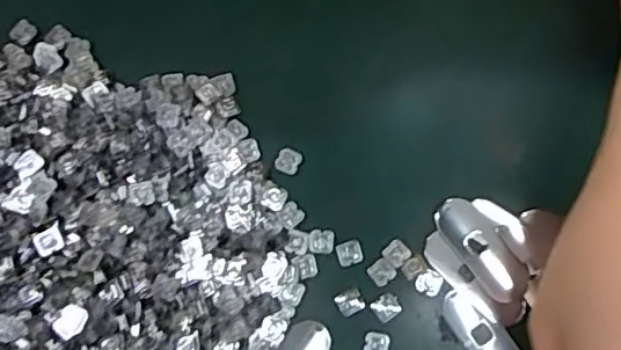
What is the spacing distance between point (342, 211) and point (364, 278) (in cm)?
3.1

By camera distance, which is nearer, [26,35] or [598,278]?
[598,278]

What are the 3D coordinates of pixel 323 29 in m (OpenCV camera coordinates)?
(0.007, -0.069, 0.309)

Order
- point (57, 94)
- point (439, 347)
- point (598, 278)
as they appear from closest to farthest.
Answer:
point (598, 278)
point (439, 347)
point (57, 94)

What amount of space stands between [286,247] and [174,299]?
2.01 inches

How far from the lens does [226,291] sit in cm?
29.0

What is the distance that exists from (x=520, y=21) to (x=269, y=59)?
119 millimetres

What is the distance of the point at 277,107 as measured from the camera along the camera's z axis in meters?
0.31

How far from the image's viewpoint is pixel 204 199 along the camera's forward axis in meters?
0.30

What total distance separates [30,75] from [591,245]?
25.1cm

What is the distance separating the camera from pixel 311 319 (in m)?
0.29

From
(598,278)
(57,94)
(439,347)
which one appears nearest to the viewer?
(598,278)

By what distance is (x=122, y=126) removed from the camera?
304 mm

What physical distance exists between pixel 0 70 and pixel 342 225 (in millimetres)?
170

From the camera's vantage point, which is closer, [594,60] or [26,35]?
[594,60]

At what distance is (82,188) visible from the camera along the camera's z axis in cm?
29.8

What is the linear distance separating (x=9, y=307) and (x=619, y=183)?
0.826 ft

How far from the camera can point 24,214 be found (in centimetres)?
29.8

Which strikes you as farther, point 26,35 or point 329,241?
point 26,35

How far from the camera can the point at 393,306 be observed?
0.28 metres

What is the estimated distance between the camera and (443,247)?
284 mm

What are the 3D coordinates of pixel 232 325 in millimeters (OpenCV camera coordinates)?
(-31, 63, 288)

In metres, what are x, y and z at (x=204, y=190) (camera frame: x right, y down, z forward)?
(-0.045, 0.006, 0.298)
